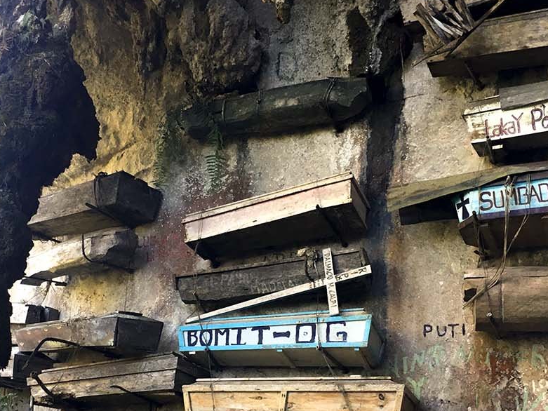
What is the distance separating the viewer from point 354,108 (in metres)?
5.59

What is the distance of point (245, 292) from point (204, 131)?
6.04 ft

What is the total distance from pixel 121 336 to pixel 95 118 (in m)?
2.93

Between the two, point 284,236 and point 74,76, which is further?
point 74,76

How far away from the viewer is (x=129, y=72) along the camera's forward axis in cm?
705

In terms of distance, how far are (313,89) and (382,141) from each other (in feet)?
2.50

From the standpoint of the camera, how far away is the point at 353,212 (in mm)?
5036

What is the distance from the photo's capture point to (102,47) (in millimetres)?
7124

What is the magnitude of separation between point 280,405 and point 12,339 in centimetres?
366

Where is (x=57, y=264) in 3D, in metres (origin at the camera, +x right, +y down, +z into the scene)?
(-2.33, 0.63, 6.49)

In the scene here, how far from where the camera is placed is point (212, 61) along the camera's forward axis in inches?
244

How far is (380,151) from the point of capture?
18.4 ft

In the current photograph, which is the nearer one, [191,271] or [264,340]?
[264,340]

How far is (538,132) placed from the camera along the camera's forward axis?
458 cm

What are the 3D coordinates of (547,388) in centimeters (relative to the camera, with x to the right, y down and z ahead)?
(187, 126, 436)

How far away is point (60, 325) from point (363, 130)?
3392 millimetres

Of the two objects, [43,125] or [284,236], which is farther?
[43,125]

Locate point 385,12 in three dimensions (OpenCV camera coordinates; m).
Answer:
(0.93, -1.63, 5.62)

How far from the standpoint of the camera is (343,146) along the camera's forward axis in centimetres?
572

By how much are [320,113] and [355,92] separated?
370 mm

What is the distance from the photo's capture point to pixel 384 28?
5650 millimetres
